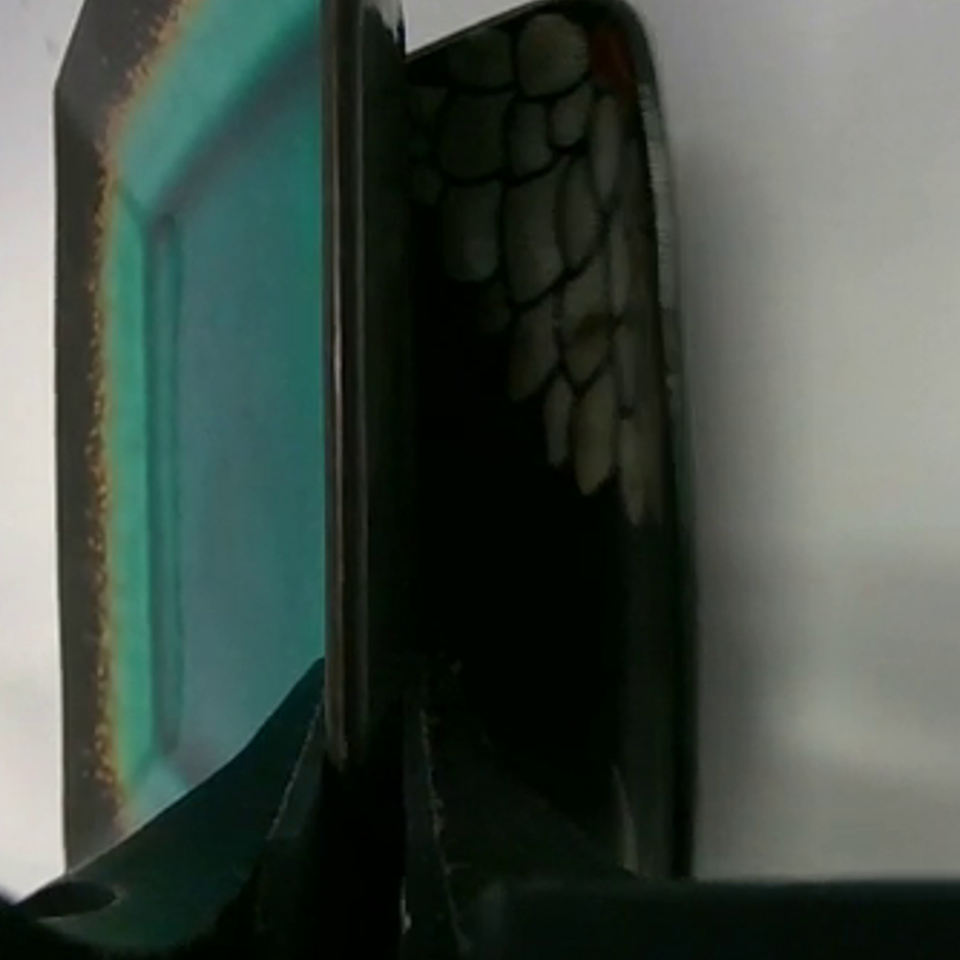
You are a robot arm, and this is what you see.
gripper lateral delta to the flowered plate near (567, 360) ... Right 3 cm
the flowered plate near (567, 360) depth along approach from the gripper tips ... 6 cm
